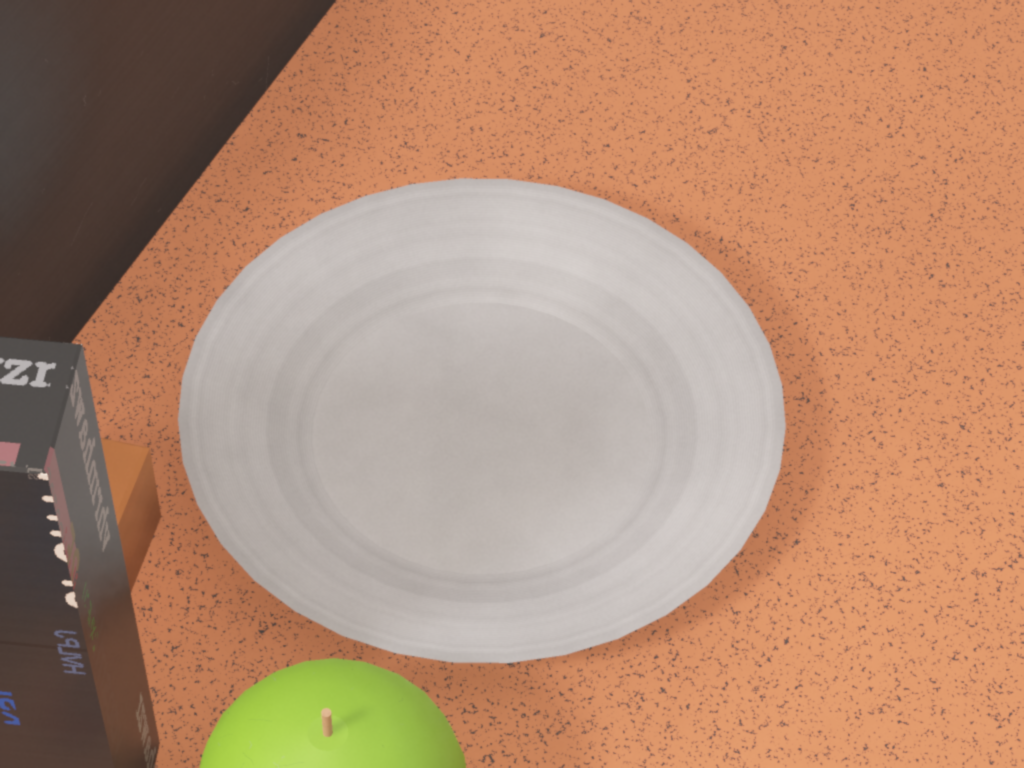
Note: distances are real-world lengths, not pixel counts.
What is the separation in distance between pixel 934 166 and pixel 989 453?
121 mm

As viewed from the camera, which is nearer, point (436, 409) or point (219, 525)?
point (219, 525)

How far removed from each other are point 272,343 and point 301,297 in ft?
0.065

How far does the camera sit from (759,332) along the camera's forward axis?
0.751 m

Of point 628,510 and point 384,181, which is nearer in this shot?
point 628,510

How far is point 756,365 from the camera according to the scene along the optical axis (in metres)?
0.744

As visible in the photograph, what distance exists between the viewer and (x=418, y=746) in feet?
2.012

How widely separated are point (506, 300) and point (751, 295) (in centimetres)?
8.0

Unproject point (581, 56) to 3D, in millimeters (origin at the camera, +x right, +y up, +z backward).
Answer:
(25, 116, -851)

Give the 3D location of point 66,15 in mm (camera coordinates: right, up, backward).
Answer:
(-127, 105, -685)

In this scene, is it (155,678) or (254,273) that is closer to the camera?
(155,678)

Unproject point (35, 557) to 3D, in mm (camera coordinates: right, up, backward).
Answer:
(-107, -39, -541)

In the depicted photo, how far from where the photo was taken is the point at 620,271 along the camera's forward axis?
773 millimetres

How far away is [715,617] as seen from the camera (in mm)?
709

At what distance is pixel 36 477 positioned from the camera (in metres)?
0.515

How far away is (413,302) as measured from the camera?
0.773m

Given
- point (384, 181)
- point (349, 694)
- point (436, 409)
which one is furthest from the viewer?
point (384, 181)

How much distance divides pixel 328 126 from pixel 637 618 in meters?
0.232

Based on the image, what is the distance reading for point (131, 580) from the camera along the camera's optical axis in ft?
2.318

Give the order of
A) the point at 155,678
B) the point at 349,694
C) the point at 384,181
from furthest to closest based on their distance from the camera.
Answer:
the point at 384,181
the point at 155,678
the point at 349,694

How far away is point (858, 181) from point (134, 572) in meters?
0.282

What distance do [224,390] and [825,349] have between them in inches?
7.57

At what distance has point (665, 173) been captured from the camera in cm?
81.7
